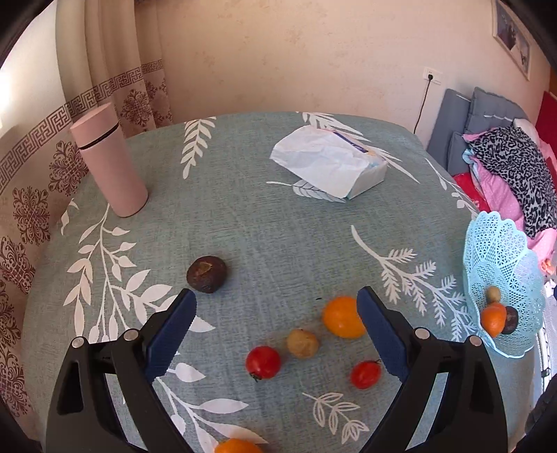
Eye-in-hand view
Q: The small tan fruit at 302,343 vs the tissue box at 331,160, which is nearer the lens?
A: Looks like the small tan fruit.
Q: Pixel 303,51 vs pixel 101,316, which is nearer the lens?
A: Looks like pixel 101,316.
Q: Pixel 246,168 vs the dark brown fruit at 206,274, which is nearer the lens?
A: Looks like the dark brown fruit at 206,274.
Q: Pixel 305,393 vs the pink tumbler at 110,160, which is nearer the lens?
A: Looks like pixel 305,393.
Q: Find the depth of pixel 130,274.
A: Somewhere near 0.205m.
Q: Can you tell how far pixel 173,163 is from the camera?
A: Around 0.329m.
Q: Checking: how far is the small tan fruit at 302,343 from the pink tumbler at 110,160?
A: About 0.291m.
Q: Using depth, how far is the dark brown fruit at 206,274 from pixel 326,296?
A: Looks like 0.120m.
